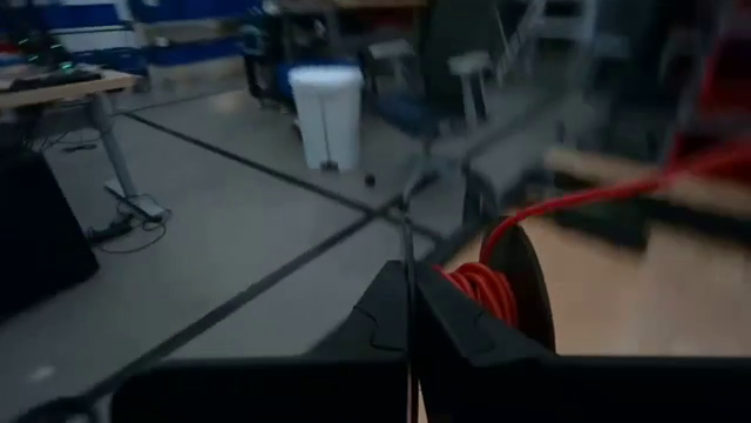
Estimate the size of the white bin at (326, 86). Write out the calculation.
True span ≈ 62.9 cm
Opposite edges: (325, 66), (325, 165)
Apparent span = 165 - 66 = 99 px
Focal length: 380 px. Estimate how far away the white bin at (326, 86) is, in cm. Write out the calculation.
Distance = focal length * true span / apparent span = 380 * 62.9 / 99 = 241.4 cm
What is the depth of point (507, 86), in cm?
439.9
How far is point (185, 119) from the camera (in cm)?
371.4
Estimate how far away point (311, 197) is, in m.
2.235
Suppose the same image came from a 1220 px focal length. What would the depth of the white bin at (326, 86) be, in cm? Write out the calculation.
Distance = focal length * true span / apparent span = 1220 * 62.9 / 99 = 775.1 cm
